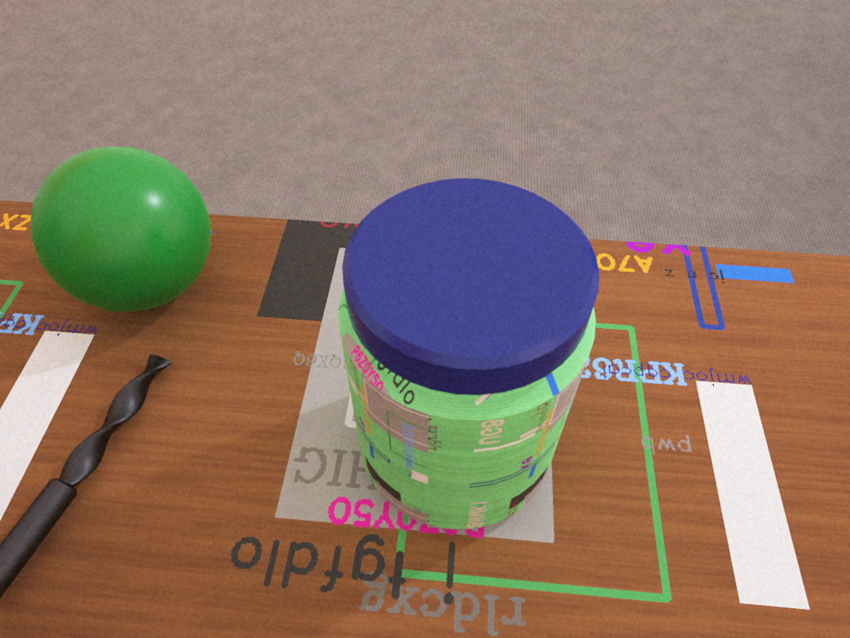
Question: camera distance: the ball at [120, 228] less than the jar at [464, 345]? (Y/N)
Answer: N

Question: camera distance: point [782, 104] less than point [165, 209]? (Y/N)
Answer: N

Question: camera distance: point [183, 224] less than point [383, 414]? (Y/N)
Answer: N

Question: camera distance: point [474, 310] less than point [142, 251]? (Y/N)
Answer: Y

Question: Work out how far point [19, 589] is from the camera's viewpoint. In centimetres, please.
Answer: 20.9cm

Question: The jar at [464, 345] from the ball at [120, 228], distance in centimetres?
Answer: 15.3cm

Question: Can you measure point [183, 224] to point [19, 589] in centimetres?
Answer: 13.6cm

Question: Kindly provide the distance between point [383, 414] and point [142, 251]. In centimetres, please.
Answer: 12.6cm

